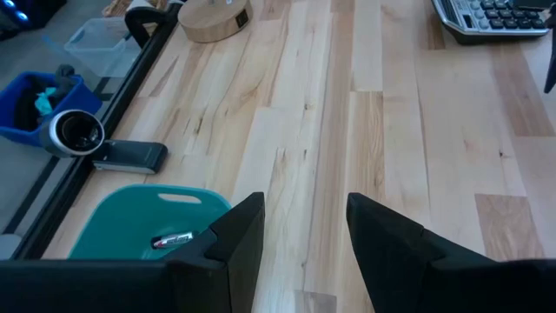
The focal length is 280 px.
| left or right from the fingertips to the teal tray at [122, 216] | left |
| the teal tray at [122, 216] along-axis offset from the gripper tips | 15 cm |
